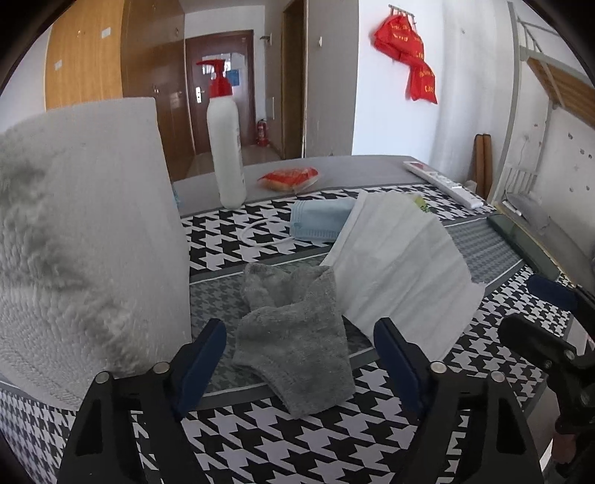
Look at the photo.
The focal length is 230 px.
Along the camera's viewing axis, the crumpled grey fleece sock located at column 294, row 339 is 12.8 cm out.
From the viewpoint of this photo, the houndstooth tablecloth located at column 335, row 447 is 9.7 cm away.
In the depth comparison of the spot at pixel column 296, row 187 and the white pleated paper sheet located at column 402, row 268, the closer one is the white pleated paper sheet located at column 402, row 268.
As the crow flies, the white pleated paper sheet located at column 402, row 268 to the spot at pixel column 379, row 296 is 2.8 cm.
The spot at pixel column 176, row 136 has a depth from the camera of 195.2 cm.
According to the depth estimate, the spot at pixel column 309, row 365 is 12.1 cm from the camera.
